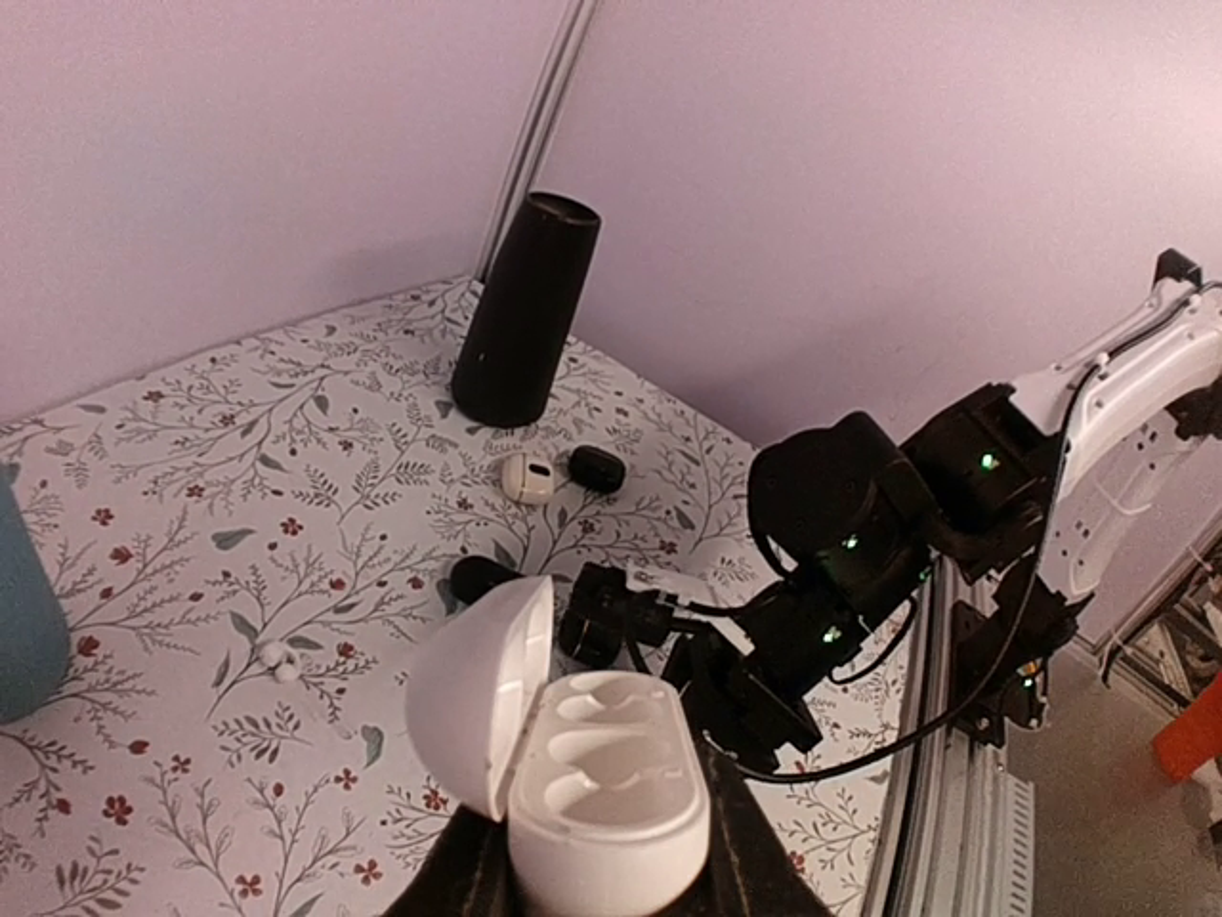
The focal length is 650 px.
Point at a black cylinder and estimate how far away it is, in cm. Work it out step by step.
Location: (503, 377)
Edges: (487, 424), (563, 198)
Size in the image = √((563 - 487)² + (424 - 198)²) = 238 px
Actual size ≈ 22.0 cm
Distance = focal length × actual size / size in the image = 650 × 22.0 / 238 = 60.1 cm
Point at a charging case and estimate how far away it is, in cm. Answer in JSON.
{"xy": [583, 759], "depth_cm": 7.4}
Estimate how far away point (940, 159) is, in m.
0.596
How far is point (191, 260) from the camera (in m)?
0.476
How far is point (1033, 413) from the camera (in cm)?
30.0
